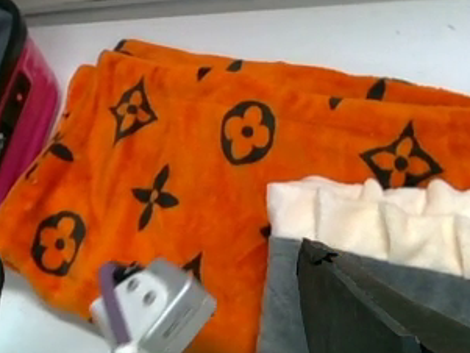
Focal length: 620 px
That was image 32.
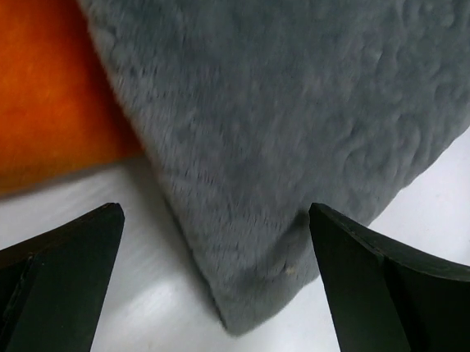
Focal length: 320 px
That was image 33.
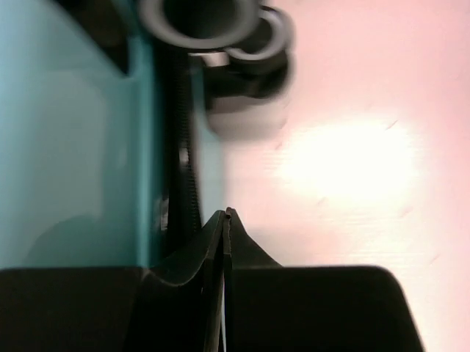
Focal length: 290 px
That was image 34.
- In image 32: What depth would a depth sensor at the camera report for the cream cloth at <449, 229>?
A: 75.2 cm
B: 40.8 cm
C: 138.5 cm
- B
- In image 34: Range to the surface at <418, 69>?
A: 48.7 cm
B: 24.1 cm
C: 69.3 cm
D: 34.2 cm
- B
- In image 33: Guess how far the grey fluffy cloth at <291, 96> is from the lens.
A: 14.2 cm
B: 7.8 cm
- A
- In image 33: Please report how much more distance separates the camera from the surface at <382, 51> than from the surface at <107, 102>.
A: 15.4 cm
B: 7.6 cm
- B
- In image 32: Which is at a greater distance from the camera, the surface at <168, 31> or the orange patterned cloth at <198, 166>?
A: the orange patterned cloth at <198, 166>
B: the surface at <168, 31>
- B
